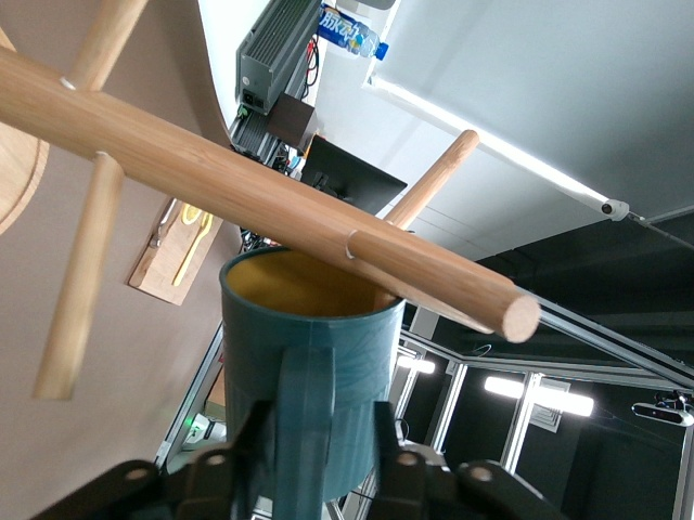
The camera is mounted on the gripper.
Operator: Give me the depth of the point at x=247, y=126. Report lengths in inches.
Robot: 32.0
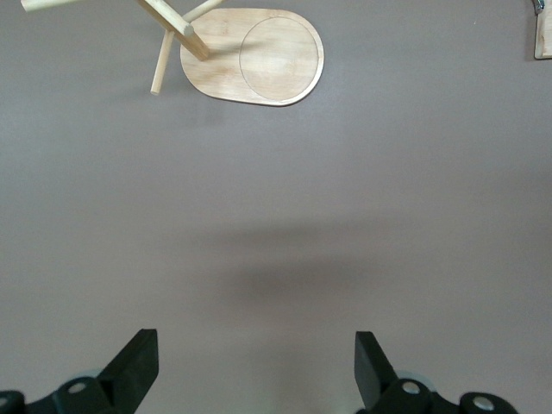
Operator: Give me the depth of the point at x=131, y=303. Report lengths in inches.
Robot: 22.6
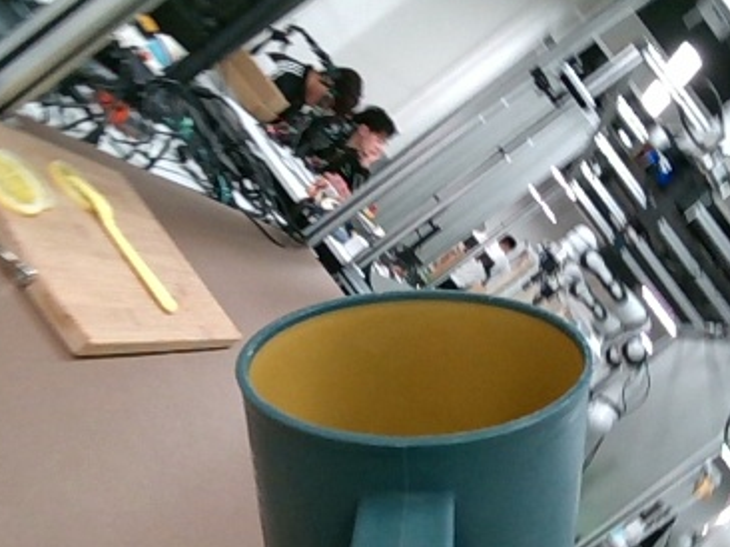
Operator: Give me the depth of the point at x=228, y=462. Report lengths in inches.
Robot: 26.0
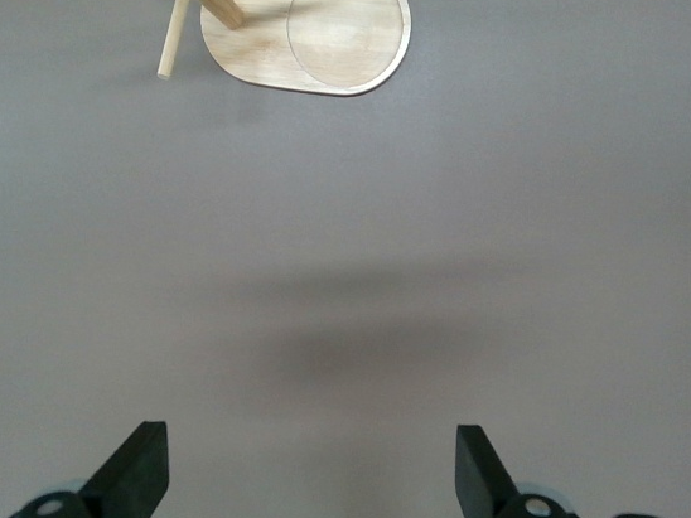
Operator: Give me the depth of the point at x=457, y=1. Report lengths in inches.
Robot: 19.2
